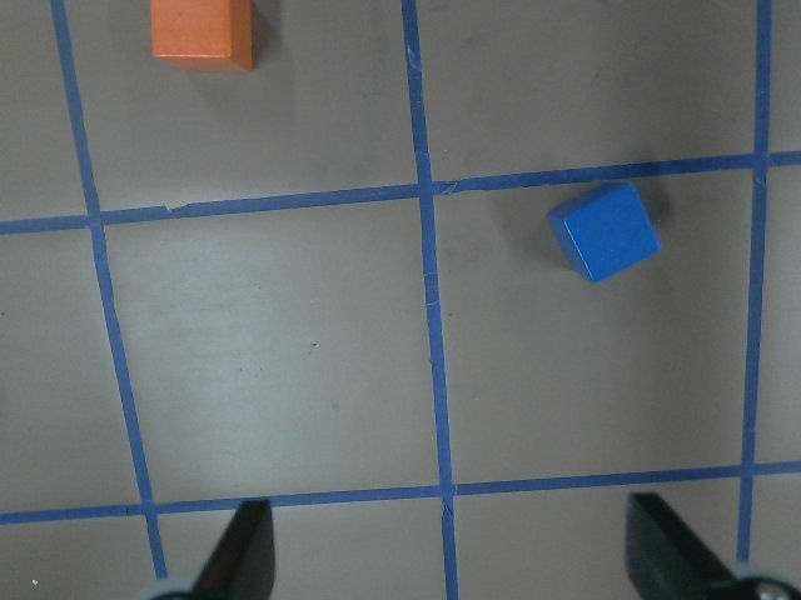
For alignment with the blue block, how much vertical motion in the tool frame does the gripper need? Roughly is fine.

8 centimeters up

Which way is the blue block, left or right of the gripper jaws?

right

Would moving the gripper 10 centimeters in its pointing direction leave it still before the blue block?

yes

